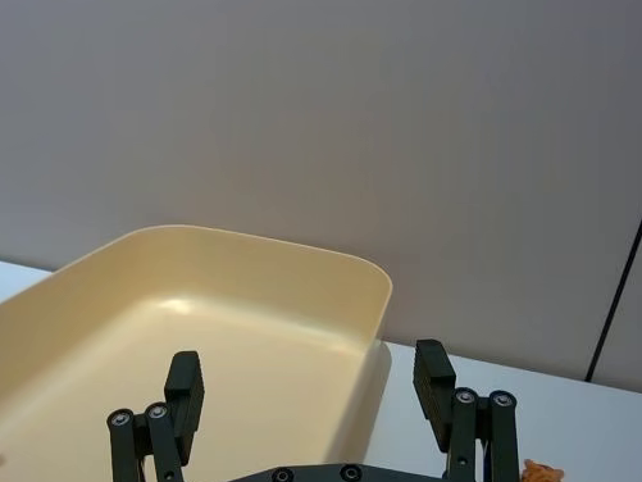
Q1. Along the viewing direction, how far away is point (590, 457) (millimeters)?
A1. 353 millimeters.

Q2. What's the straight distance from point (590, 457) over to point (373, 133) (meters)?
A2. 0.276 meters.

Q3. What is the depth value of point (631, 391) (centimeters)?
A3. 40.7 centimeters.

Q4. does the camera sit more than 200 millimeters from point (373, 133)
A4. Yes.

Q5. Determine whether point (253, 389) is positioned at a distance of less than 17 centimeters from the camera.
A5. No.

